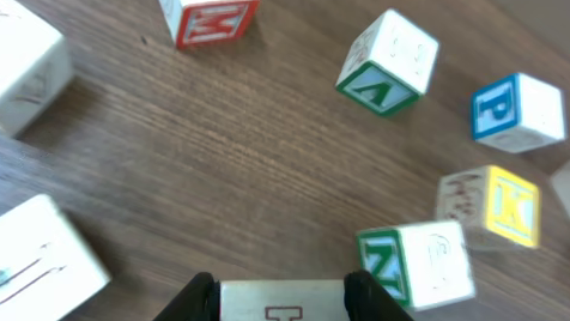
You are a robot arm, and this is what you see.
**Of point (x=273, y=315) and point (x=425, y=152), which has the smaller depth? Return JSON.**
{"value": "point (x=273, y=315)"}

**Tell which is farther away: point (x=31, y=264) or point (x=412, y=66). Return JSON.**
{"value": "point (x=412, y=66)"}

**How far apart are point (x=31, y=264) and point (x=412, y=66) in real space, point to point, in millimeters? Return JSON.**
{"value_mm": 152}

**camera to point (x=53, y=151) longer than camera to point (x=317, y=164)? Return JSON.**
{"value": false}

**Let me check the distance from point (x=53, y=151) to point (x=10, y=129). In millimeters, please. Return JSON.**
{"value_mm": 14}

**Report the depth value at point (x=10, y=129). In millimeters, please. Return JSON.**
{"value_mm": 123}

